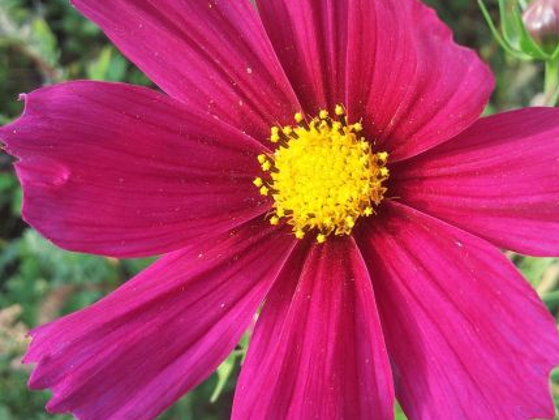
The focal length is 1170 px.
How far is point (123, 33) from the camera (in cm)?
15.3
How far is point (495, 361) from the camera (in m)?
0.139
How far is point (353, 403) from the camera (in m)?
0.144
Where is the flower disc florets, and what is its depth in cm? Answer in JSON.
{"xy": [322, 175], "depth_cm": 15.4}
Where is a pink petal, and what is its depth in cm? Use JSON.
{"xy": [312, 389], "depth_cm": 14.6}
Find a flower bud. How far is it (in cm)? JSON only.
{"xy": [550, 17], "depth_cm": 14.7}
